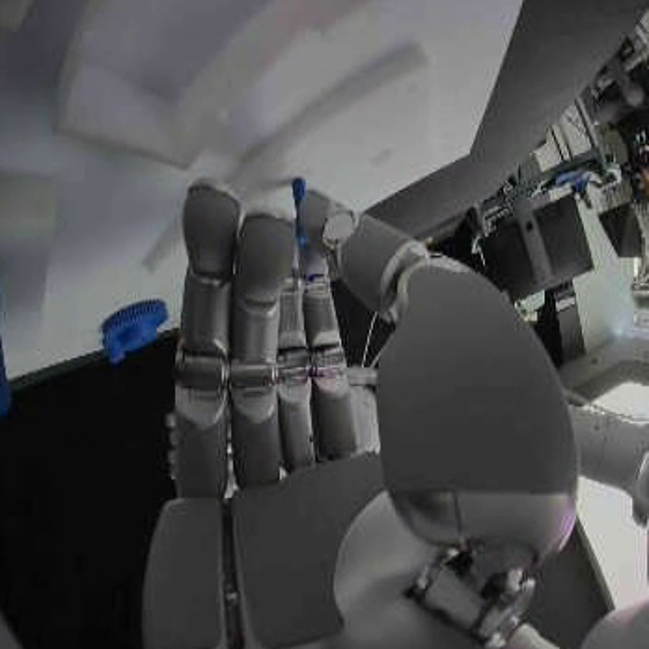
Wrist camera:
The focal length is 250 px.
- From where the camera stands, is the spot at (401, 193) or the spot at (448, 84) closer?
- The spot at (448, 84).
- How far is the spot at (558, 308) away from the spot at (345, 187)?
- 352.1 centimetres.
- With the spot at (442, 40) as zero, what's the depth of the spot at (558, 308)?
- 217.6 centimetres.
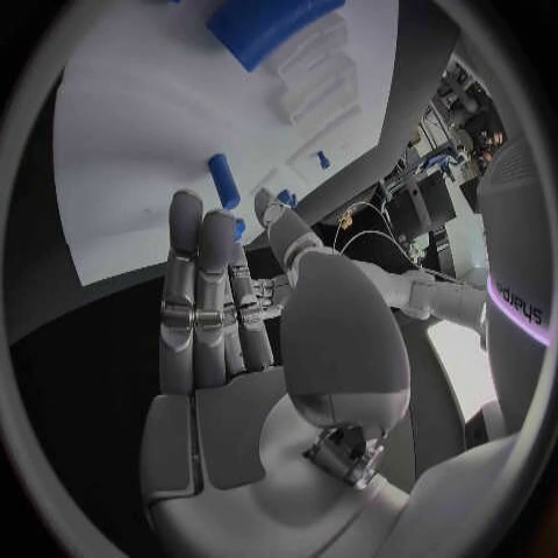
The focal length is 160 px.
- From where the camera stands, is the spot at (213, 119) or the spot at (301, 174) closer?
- The spot at (213, 119).
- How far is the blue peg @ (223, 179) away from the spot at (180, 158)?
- 3.9 centimetres.
